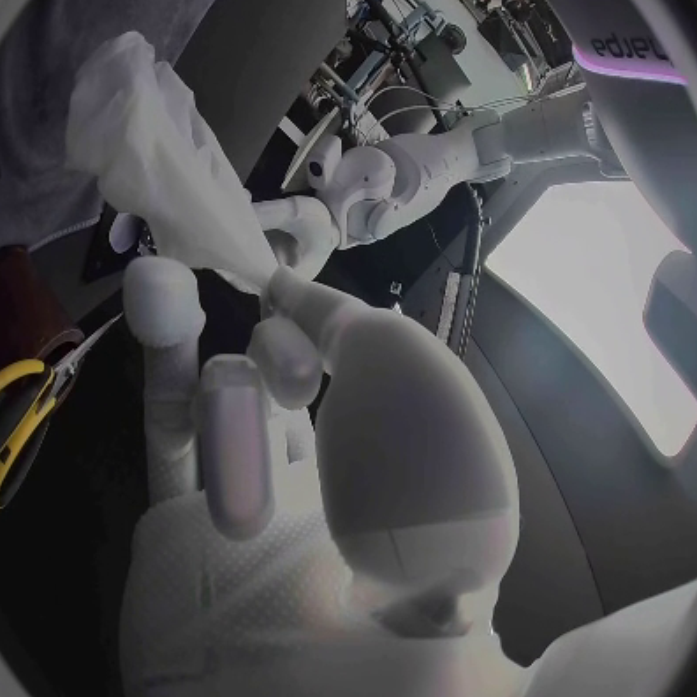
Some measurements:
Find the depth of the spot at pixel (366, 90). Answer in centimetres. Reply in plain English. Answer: The range from the camera to the spot at pixel (366, 90) is 99 cm.
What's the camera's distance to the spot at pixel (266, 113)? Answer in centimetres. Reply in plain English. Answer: The camera sees the spot at pixel (266, 113) at a depth of 42 cm.
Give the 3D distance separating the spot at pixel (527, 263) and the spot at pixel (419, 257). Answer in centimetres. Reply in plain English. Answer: Measured in 3D, the distance from the spot at pixel (527, 263) to the spot at pixel (419, 257) is 139 cm.
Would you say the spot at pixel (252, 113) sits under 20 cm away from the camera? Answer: no
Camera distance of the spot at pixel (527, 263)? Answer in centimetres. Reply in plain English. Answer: Seen from the camera, the spot at pixel (527, 263) lies at a depth of 158 cm.
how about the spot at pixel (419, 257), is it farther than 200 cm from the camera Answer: yes
